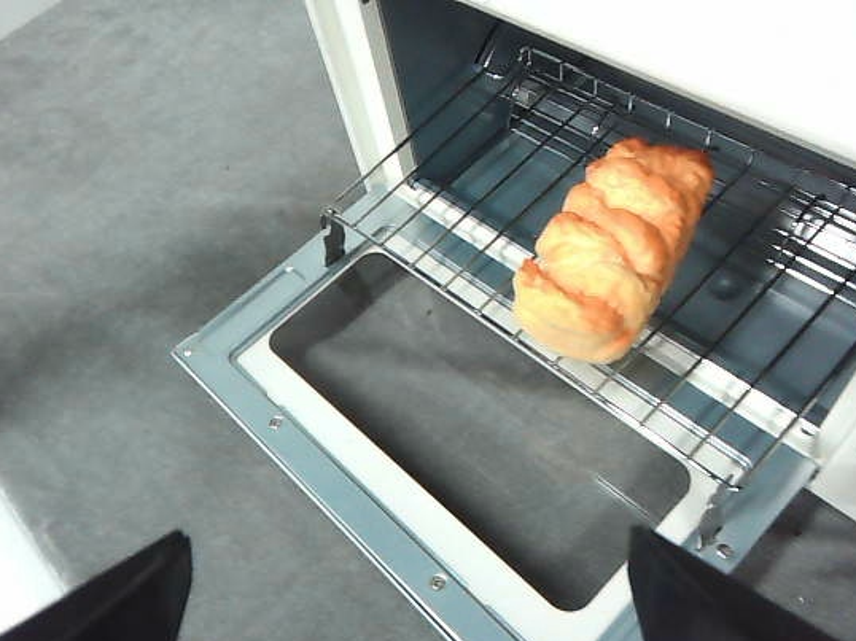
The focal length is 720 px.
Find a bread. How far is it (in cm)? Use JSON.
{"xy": [611, 250], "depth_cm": 29.0}
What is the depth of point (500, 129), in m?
0.477
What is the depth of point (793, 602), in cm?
32.6
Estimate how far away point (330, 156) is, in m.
0.540
